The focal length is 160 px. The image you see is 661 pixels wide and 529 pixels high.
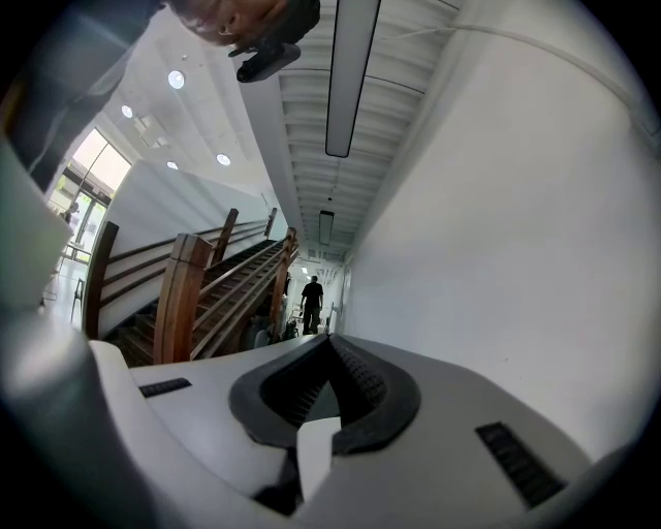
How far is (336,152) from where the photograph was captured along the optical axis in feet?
3.512

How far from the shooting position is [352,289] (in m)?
2.488

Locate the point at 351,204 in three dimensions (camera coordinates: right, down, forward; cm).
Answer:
(28.6, -85.4, 222.4)

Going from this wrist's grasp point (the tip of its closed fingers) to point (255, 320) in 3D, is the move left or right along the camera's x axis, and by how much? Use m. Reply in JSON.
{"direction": "left", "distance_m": 1.014}

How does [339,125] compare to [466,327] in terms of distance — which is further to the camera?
[339,125]

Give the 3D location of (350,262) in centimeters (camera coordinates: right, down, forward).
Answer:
(37.3, 3.8, 316.7)

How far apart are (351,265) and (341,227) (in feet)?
2.496

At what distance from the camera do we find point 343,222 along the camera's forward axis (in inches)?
110.55

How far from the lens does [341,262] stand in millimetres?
3781

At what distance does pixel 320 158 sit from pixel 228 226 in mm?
2503

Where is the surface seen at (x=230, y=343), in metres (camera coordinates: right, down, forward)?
(-1.174, 0.953, 1.474)

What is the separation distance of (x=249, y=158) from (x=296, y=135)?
1.417 meters

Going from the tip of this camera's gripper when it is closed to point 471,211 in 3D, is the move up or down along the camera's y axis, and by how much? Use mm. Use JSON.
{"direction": "up", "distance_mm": 235}

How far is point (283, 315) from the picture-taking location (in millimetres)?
3025

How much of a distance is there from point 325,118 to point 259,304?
7.822ft

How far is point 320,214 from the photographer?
203.7 cm

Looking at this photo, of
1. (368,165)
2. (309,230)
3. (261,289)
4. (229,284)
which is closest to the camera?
(368,165)

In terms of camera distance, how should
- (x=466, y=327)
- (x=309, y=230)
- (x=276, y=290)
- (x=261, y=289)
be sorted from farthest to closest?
1. (x=309, y=230)
2. (x=276, y=290)
3. (x=261, y=289)
4. (x=466, y=327)

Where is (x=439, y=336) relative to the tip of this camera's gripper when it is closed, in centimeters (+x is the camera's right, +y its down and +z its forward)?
(43.7, 25.0, 40.8)

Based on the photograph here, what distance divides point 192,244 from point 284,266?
1991mm

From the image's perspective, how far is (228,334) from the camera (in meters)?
1.347

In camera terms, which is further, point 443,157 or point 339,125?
point 339,125

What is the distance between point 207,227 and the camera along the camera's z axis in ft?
7.668

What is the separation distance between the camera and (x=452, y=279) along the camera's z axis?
51.2 cm

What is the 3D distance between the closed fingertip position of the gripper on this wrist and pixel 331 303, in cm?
371.9

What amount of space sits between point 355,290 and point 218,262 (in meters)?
2.725

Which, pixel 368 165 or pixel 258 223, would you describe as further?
pixel 258 223
